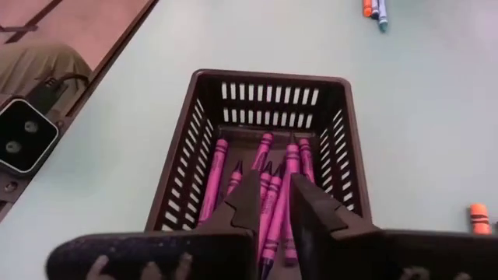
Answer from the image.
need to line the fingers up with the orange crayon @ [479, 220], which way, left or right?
right
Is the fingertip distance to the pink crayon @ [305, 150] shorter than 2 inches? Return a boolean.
false
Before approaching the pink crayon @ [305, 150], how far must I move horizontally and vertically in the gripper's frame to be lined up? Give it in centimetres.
right by 3.1 centimetres and down by 2.0 centimetres
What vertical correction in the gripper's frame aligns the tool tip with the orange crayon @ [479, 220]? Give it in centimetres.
down by 5.6 centimetres
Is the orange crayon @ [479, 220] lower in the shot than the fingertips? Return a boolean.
true
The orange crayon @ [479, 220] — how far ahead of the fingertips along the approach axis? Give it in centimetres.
4.8 centimetres
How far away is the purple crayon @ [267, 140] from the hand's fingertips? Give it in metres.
0.098 metres
